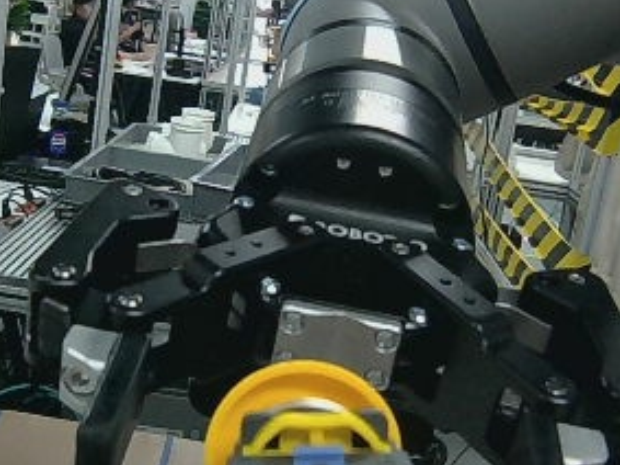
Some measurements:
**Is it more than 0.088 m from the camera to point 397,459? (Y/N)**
Y

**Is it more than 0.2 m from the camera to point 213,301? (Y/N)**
Y

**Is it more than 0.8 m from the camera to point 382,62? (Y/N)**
N

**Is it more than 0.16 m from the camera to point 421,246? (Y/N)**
Y

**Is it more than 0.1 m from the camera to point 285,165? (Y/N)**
Y

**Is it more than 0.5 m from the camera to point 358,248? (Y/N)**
N

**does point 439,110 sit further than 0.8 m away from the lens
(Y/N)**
N

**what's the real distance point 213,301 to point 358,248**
approx. 0.039 m

